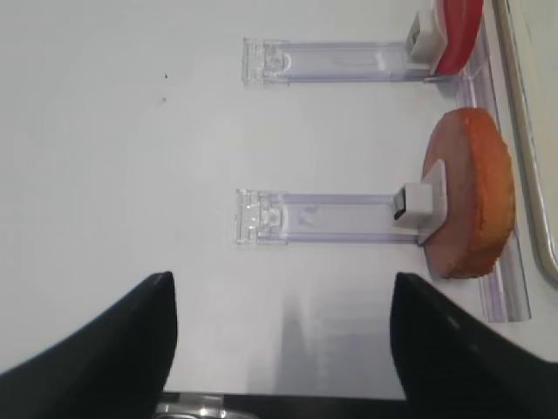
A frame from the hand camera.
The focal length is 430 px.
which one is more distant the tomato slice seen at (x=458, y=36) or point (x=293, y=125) Point (x=293, y=125) is more distant.
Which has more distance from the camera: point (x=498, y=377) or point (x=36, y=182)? Point (x=36, y=182) lies farther out.
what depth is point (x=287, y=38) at Point (x=287, y=38) sits about 14 in away.
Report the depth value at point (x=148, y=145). 13 in, roughly.
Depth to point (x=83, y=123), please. I'd say 13 in.
